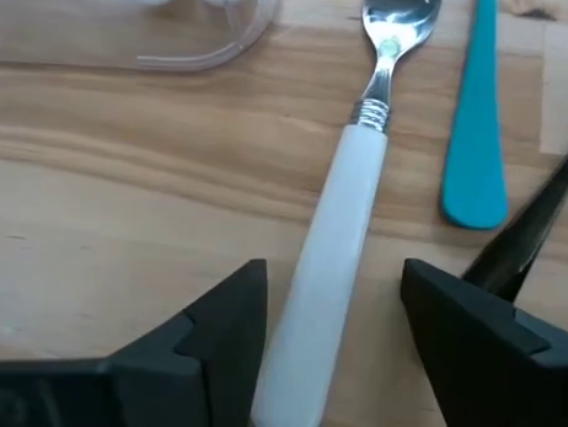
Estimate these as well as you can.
- Rotate this image 180 degrees: would the teal handle seen at (475, 119) then appear lower than the white-handled fork seen at (336, 235)?
[A] no
[B] yes
- B
- If detections are sorted by top-left-origin y in ascending order, which comes first, the teal handle seen at (475, 119) or the white-handled fork seen at (336, 235)?
[A] the teal handle
[B] the white-handled fork
- A
- With x increasing toward the image's left edge, which of the white-handled fork seen at (336, 235) or the teal handle seen at (475, 119) has the larger x?
[A] the teal handle
[B] the white-handled fork
- B
- If this photo were printed on clear film and viewed from the front, would the white-handled fork seen at (336, 235) be on the left or right of the teal handle seen at (475, 119)?
[A] right
[B] left
- B
